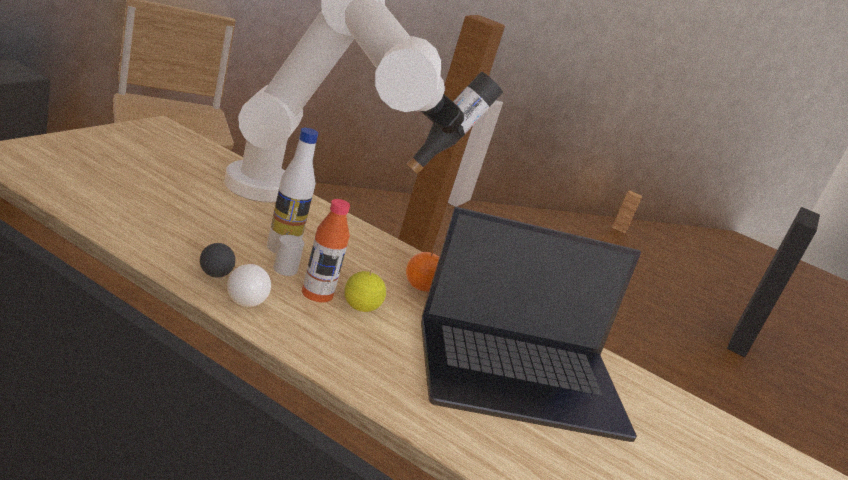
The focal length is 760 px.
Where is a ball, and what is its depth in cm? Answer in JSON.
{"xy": [249, 285], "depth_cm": 116.2}
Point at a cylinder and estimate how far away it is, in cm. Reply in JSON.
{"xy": [288, 255], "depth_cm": 129.8}
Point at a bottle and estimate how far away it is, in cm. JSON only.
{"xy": [327, 254], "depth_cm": 123.0}
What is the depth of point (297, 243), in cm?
130.7
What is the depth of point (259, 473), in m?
0.79
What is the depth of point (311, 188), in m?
1.33
